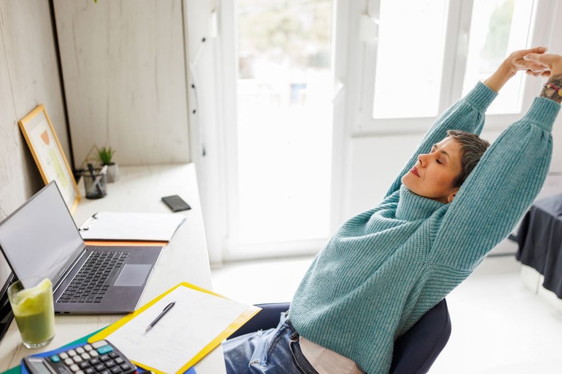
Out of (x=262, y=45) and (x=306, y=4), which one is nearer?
(x=306, y=4)

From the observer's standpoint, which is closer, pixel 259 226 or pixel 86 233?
pixel 86 233

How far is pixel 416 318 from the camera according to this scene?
1148mm

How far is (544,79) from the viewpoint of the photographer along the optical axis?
2795 mm

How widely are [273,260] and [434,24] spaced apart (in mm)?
1660

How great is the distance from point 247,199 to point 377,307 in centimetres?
227

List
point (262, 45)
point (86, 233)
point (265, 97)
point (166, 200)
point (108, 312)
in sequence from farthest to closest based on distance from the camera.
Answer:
point (262, 45) → point (265, 97) → point (166, 200) → point (86, 233) → point (108, 312)

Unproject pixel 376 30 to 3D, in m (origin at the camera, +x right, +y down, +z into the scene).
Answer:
(0.51, -0.84, 2.56)

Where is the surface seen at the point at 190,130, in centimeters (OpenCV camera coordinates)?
(-43, -27, 223)

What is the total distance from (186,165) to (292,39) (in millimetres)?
4139

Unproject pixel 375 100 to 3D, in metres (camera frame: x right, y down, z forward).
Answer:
(0.54, -0.50, 2.73)

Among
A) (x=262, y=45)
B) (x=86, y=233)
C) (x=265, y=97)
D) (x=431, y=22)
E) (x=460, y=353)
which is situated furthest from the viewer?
(x=262, y=45)

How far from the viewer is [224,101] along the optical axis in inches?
103

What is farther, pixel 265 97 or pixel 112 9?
pixel 265 97

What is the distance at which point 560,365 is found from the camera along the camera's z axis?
2068 millimetres

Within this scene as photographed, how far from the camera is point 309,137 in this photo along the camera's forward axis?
333 cm

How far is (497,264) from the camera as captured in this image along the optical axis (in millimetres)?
2969

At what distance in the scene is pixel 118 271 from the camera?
1.31m

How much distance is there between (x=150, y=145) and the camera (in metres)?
2.23

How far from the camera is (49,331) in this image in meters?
1.01

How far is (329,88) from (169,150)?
102 cm

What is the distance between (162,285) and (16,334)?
1.14 feet

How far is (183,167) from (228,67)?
2.14ft
